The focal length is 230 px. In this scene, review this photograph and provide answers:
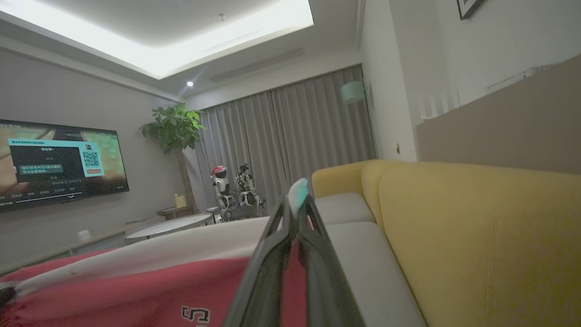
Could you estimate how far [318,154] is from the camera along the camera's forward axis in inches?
145.19

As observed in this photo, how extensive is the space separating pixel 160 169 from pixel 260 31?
2.27 meters

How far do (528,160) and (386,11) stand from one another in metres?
1.56

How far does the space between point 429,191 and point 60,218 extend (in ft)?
9.27

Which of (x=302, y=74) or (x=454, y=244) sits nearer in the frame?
(x=454, y=244)

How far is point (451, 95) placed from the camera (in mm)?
1489

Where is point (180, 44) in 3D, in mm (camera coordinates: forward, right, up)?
(2993, -1372, 1486)

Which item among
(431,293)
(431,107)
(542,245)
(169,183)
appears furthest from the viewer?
(169,183)

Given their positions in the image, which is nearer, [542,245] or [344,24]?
[542,245]

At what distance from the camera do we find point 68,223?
202.8cm

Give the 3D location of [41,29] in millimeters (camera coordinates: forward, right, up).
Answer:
(2050, -2249, 1223)

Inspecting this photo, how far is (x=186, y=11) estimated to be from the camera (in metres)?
2.46

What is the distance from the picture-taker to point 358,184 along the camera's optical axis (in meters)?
2.63

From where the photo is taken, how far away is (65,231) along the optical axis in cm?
198.4

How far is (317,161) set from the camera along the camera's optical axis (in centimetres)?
369.2

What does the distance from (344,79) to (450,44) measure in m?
2.26

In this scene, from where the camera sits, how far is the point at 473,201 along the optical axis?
393 millimetres

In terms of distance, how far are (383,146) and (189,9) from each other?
2581 mm

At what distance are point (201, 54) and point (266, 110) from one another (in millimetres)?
1196

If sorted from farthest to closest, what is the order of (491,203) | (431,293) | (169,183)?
(169,183), (431,293), (491,203)

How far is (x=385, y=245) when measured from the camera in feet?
3.33

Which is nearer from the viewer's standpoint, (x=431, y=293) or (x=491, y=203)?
(x=491, y=203)

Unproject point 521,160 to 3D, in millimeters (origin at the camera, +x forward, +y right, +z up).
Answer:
(613, 645, 9)
